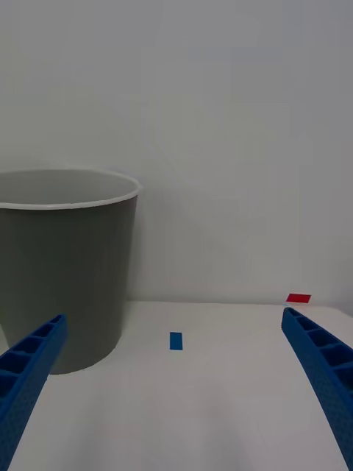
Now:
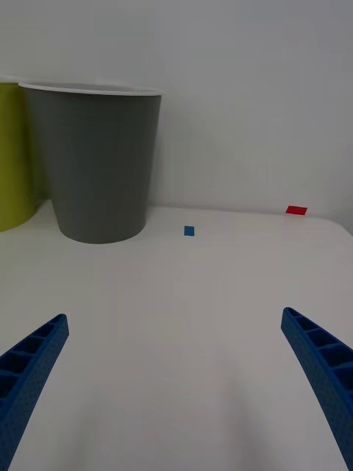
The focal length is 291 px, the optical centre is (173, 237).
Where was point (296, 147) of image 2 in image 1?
[295, 232]
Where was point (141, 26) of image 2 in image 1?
[115, 107]
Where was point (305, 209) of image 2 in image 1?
[308, 296]
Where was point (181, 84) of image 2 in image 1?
[162, 167]
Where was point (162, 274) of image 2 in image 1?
[142, 427]
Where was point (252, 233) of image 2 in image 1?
[252, 338]
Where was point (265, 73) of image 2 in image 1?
[259, 156]
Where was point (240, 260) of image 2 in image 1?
[241, 391]
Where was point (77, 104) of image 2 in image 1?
[23, 220]
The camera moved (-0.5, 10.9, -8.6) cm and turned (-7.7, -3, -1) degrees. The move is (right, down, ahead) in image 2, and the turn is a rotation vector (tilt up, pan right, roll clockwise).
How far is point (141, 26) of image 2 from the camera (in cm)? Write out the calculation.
In image 1: (115, 107)
Lens distortion: too large to triangulate
Depth ≈ 47.2 cm
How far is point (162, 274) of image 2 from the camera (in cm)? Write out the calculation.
In image 1: (142, 427)
Lens distortion: too large to triangulate
Depth ≈ 42.0 cm
